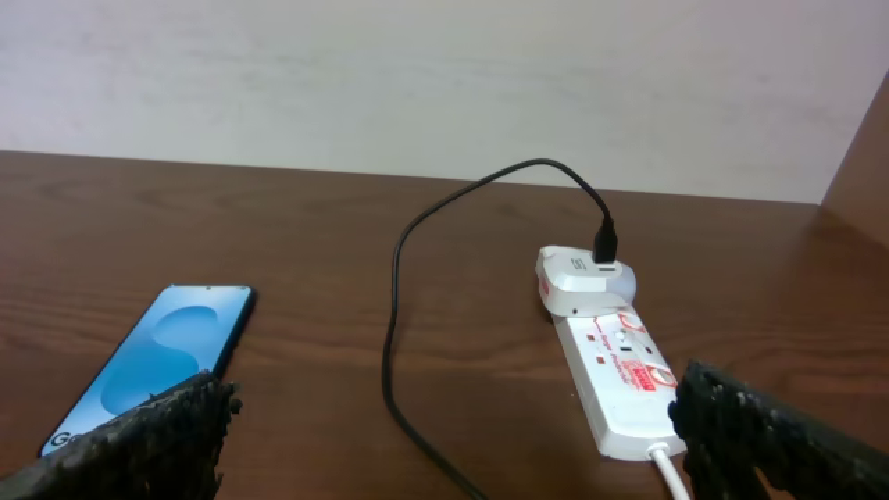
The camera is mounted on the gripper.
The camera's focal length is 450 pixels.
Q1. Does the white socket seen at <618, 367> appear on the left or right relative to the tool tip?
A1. right

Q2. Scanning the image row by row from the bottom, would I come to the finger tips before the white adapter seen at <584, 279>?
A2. yes

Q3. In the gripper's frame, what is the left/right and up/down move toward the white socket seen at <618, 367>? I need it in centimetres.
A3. 11.9 centimetres right, 12.7 centimetres down

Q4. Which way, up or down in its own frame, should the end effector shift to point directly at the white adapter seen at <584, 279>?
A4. down

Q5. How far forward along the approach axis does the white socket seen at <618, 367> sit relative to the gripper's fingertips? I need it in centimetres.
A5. 17.0 centimetres

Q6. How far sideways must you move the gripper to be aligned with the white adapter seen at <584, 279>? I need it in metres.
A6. 0.104 metres right

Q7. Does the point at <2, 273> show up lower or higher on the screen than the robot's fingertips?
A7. higher

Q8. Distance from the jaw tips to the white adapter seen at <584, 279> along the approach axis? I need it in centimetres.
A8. 21.9 centimetres

